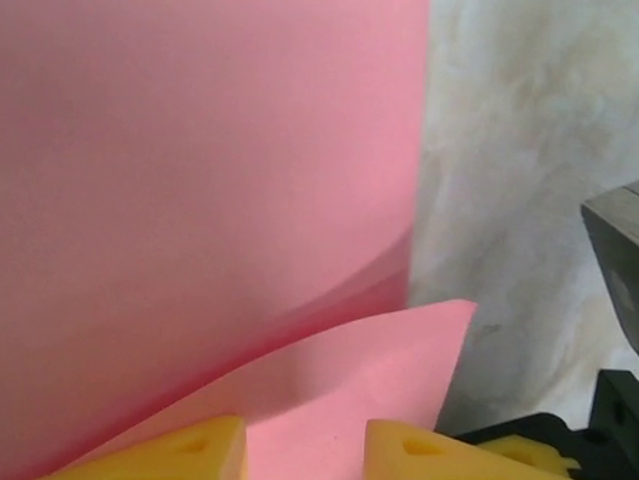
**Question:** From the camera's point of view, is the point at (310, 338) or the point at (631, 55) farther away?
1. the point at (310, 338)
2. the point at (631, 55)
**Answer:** 2. the point at (631, 55)

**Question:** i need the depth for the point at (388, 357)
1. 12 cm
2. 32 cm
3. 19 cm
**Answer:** 1. 12 cm

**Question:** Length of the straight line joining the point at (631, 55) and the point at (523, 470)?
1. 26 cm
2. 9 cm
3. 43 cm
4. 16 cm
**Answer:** 4. 16 cm

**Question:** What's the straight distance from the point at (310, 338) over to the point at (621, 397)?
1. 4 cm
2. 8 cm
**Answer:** 2. 8 cm

